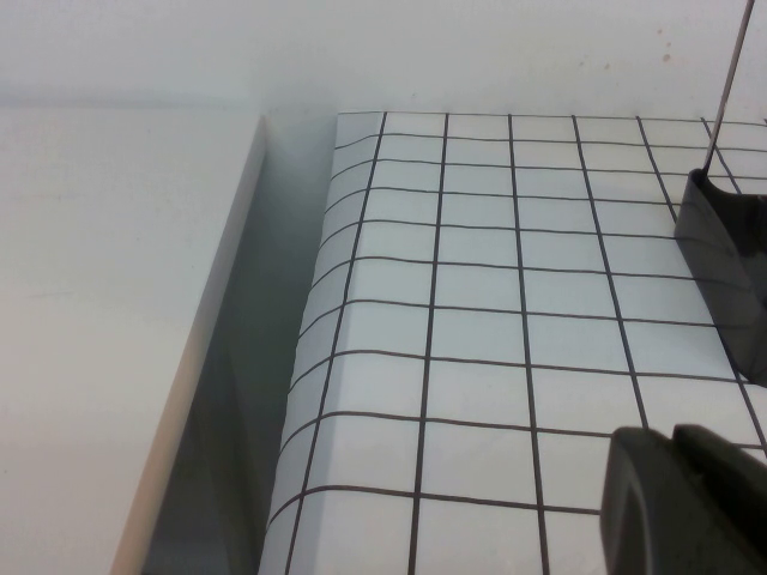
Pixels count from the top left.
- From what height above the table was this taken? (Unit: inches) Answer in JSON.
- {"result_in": 9.7}
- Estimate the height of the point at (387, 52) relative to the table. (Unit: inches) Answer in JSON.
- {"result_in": 1.8}
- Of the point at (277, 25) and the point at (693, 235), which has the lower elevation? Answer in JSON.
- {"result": "point at (693, 235)"}
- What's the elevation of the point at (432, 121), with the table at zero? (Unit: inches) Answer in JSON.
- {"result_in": 0.0}
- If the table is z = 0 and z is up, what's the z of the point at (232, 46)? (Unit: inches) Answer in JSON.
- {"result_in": 1.9}
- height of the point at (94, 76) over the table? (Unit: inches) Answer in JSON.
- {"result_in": 0.9}
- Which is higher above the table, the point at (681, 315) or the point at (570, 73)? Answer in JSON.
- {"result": "point at (570, 73)"}
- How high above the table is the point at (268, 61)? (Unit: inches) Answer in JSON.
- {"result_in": 1.5}
